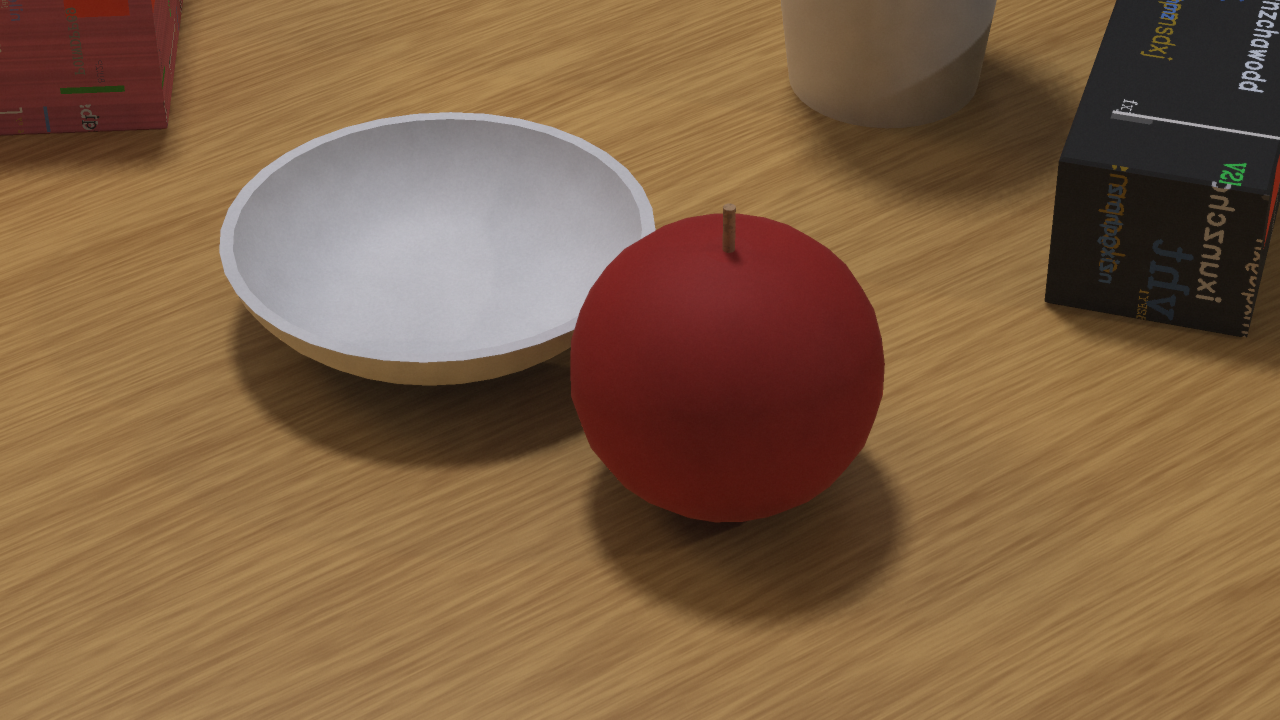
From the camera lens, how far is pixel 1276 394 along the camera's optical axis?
2.028 ft

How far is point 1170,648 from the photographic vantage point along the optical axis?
555 millimetres

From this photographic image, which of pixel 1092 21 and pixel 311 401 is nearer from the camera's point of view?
pixel 311 401

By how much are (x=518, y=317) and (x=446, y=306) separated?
0.056 feet

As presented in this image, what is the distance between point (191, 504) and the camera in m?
0.591

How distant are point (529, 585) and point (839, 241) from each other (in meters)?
0.139

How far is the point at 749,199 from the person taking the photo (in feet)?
2.229

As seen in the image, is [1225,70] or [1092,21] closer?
[1225,70]

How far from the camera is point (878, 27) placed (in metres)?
0.682

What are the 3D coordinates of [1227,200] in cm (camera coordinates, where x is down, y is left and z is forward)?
(-3.5, -12.8, 61.4)

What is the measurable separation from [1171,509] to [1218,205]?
0.237 feet

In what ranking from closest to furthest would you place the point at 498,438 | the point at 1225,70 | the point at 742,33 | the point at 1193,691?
1. the point at 1193,691
2. the point at 498,438
3. the point at 1225,70
4. the point at 742,33

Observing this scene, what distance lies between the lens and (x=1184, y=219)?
62.0cm

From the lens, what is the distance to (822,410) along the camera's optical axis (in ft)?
1.814

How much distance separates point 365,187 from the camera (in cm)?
66.4

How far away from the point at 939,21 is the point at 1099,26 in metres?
0.077

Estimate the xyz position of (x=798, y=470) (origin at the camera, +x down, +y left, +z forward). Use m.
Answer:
(0.022, -0.031, 0.557)

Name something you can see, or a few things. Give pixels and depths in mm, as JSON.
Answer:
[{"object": "bowl", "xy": [431, 244], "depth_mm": 658}]
